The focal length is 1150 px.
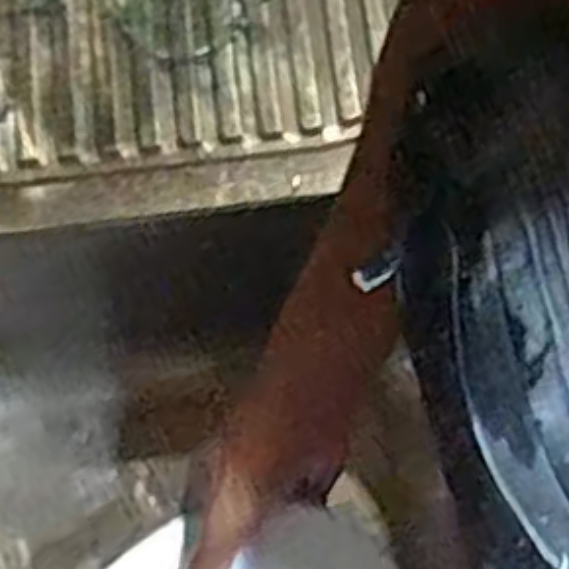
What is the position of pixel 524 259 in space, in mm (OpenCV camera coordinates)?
(68, -7, 326)

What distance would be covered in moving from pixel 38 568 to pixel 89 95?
31.5cm

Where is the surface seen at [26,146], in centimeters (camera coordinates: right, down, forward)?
(-15.0, -8.0, 69.0)

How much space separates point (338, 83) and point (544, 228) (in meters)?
0.39

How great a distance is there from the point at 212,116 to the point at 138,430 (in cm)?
23.2

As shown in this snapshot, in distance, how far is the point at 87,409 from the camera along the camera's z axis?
797 millimetres

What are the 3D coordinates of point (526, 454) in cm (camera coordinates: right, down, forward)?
(7.0, 4.9, 32.9)

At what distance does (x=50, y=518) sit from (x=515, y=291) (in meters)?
0.53

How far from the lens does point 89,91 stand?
2.316ft

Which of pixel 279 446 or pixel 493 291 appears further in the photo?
pixel 279 446

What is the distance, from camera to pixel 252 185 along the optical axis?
67.6 centimetres

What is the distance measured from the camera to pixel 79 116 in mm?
699

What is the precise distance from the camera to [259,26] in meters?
0.71

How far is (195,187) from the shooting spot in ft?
2.22

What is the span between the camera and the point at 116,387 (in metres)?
0.80

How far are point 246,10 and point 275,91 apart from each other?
0.06 meters

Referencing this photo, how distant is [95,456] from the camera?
794 millimetres

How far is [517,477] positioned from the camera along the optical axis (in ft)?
1.09

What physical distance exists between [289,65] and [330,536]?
283mm

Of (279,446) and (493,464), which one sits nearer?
(493,464)
